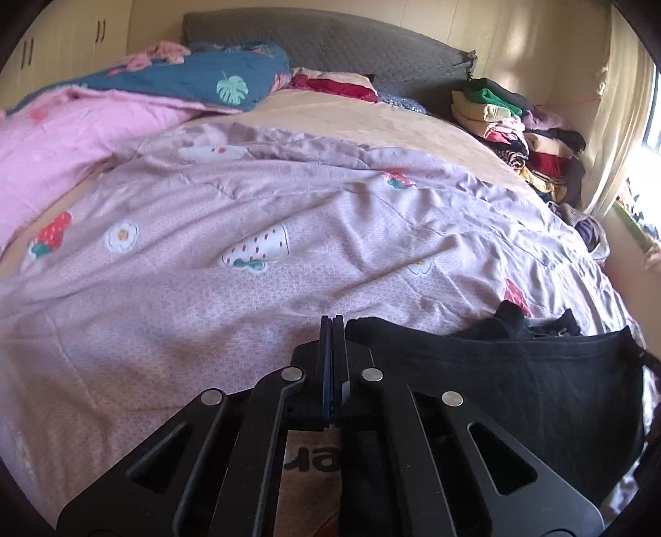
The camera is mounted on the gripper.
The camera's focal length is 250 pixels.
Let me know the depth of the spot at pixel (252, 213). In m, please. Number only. 0.251
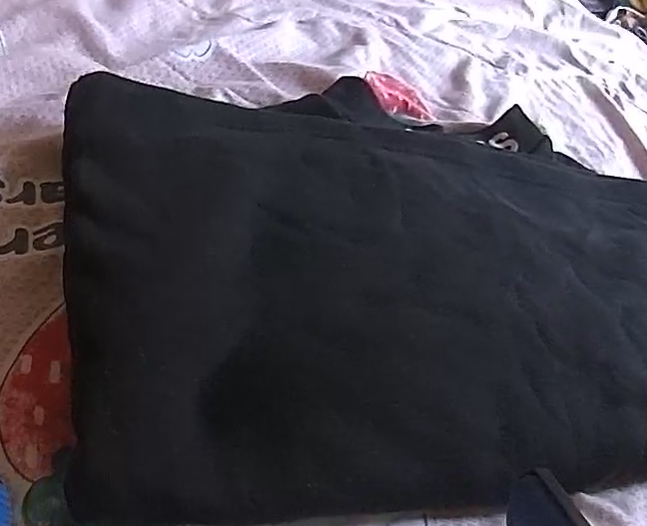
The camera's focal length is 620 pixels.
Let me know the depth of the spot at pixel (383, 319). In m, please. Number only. 0.239
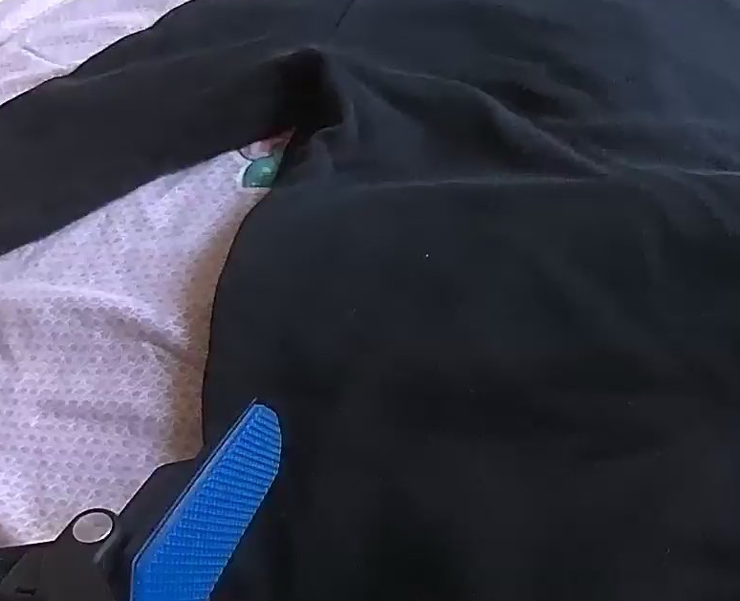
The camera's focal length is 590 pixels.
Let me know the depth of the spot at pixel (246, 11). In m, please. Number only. 0.309
